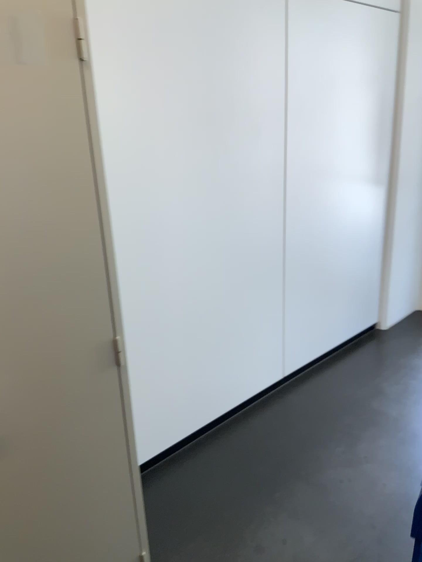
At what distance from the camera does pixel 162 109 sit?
1880mm

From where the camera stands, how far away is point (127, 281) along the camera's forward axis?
1.91 m

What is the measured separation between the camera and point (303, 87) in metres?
2.46

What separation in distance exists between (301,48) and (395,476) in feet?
6.87

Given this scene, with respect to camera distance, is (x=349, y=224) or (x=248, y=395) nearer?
(x=248, y=395)

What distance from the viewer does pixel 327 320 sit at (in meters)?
3.11

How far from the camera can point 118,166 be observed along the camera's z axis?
1.77m

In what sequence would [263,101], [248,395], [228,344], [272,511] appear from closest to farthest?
[272,511]
[263,101]
[228,344]
[248,395]

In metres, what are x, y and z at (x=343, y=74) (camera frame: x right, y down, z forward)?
(0.75, -1.14, 2.67)

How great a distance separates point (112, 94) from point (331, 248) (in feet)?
5.92

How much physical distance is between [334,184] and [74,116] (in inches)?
80.0

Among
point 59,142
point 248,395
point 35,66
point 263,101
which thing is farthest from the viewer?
point 248,395

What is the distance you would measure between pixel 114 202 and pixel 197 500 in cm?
131

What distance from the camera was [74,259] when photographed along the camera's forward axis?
1.19 metres

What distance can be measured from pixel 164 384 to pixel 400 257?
2132 millimetres

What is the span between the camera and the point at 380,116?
309 centimetres

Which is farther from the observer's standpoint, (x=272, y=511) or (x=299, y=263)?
(x=299, y=263)

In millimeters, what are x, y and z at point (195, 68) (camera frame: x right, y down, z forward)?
(-60, -856, 1950)

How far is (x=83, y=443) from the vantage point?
1334mm

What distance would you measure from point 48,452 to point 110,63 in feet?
4.15

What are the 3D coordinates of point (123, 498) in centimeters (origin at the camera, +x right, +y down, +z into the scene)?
(-27, 70, 148)

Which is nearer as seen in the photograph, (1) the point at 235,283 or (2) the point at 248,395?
(1) the point at 235,283

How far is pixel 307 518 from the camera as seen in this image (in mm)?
1926
